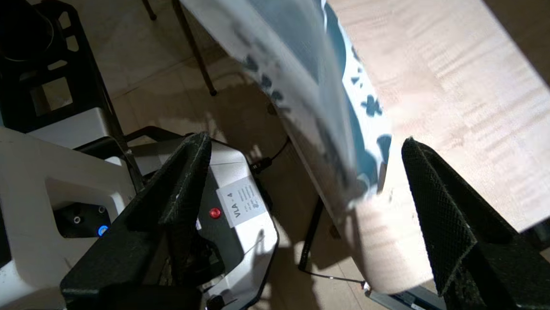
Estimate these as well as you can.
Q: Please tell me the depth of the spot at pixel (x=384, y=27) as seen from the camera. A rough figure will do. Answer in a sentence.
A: In this image, the depth of the spot at pixel (x=384, y=27) is roughly 28 centimetres.
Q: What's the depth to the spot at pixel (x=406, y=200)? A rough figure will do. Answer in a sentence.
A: The range from the camera to the spot at pixel (x=406, y=200) is 25 centimetres.
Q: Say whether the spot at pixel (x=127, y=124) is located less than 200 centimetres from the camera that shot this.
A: Yep.
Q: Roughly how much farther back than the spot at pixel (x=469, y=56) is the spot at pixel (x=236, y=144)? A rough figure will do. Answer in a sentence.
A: The offset in depth of the spot at pixel (x=236, y=144) relative to the spot at pixel (x=469, y=56) is 78 centimetres.
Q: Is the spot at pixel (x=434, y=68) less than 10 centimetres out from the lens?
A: Nope.
